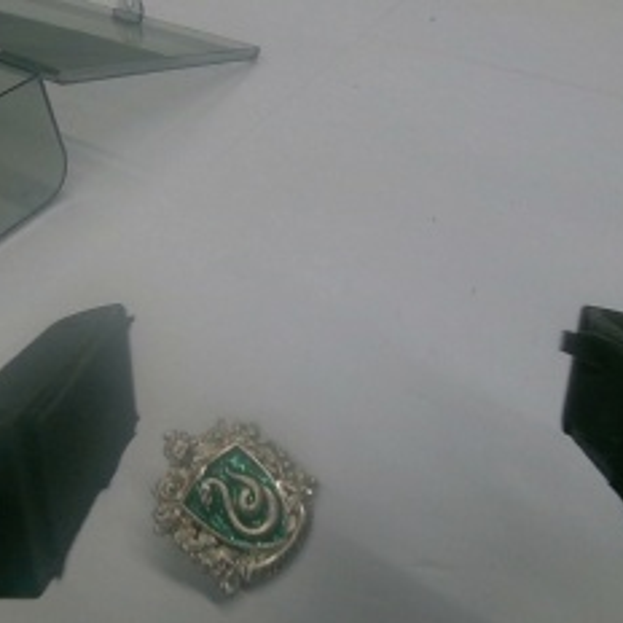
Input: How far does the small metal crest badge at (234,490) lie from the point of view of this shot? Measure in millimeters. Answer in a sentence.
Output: From the viewpoint of this photo, the small metal crest badge at (234,490) is 133 mm away.
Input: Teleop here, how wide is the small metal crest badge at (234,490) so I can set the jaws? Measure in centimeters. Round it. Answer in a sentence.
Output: The small metal crest badge at (234,490) has a width of 4 cm.
